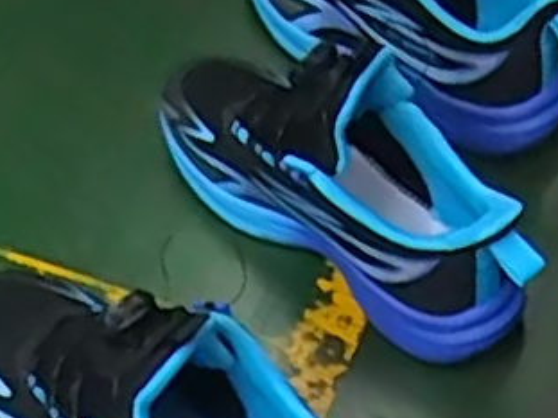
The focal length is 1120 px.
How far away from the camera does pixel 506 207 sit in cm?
50.8

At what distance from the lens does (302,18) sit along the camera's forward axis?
2.280 feet

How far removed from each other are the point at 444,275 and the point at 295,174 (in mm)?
89

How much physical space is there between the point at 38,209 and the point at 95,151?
49 millimetres

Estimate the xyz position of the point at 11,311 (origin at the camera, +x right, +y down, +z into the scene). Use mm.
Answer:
(-130, 50, 560)

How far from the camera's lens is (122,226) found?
65.0cm

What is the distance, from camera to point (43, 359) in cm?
52.5

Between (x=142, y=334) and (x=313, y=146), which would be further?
(x=313, y=146)

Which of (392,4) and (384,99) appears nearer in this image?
(384,99)

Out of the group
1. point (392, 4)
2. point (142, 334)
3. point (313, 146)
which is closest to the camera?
point (142, 334)

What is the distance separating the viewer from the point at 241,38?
0.715 meters

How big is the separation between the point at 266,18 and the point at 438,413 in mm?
283

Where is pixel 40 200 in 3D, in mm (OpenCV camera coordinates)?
(-137, -5, 667)

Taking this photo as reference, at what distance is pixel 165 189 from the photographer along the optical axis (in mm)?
659

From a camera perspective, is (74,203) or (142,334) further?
(74,203)

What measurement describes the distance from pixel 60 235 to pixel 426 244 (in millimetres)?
230

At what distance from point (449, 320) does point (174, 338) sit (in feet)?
0.560

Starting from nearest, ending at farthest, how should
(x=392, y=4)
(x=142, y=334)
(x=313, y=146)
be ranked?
(x=142, y=334) → (x=313, y=146) → (x=392, y=4)

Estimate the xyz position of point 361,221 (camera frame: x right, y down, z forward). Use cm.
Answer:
(4.0, 0.6, 53.7)

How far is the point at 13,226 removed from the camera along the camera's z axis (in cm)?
65.9

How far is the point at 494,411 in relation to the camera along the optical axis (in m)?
0.567

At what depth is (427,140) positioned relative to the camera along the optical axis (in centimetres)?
56.1

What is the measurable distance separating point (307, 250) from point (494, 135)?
0.129 m
